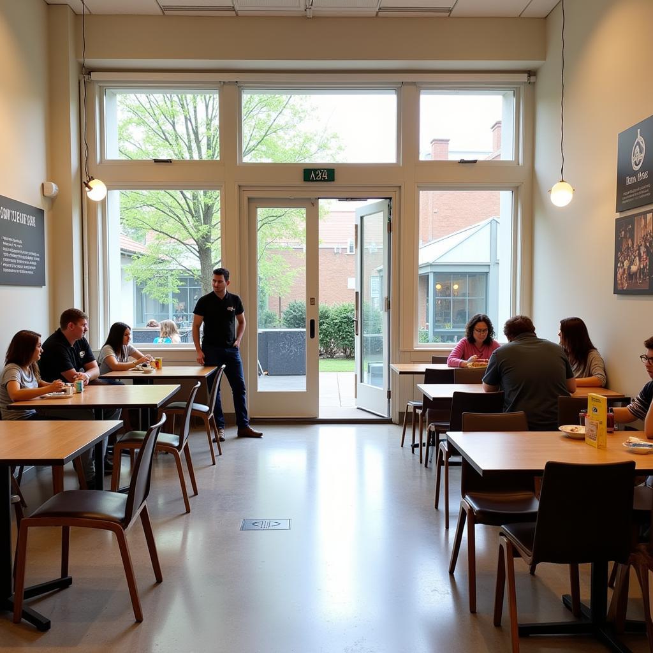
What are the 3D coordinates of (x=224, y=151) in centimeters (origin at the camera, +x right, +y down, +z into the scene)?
(-116, -198, 636)

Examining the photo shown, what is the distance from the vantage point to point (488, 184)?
21.2 feet

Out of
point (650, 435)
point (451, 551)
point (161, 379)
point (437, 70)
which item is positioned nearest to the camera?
point (650, 435)

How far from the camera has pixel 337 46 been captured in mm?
6062

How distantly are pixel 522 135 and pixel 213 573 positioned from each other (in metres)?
5.67

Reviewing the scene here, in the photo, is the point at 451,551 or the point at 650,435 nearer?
the point at 650,435

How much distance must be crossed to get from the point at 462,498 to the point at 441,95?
5.22 meters

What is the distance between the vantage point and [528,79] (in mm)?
6340

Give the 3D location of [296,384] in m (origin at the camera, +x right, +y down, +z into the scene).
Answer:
(-0.35, 0.68, 6.67)

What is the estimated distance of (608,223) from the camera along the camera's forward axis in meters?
4.68

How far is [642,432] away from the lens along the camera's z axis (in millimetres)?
2844

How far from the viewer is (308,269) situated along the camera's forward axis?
6.54 meters

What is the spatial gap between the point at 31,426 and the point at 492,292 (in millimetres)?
5225

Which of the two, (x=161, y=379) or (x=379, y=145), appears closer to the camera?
(x=161, y=379)

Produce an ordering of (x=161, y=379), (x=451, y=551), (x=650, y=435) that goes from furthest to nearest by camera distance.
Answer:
(x=161, y=379) > (x=451, y=551) > (x=650, y=435)

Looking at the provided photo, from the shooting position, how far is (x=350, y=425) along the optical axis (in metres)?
6.50

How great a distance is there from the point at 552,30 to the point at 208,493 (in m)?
5.70

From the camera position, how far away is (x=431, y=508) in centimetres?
391

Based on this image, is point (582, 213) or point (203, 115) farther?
point (203, 115)

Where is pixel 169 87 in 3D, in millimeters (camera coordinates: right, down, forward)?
(-1781, -2717, 6398)

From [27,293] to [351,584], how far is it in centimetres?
416

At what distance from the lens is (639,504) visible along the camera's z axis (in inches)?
105

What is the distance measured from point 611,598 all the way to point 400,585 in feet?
3.30
